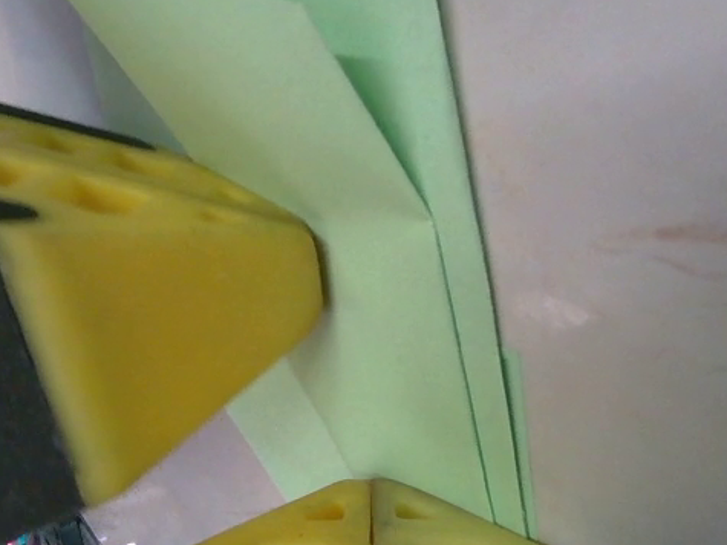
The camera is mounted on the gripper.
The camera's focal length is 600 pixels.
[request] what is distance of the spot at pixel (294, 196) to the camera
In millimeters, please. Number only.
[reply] 87
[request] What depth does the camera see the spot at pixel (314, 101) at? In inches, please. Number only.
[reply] 3.0
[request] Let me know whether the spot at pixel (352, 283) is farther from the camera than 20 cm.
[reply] no
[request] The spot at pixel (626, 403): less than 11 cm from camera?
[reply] yes
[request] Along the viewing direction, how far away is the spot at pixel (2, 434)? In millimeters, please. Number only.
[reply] 63
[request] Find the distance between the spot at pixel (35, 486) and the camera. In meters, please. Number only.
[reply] 0.066
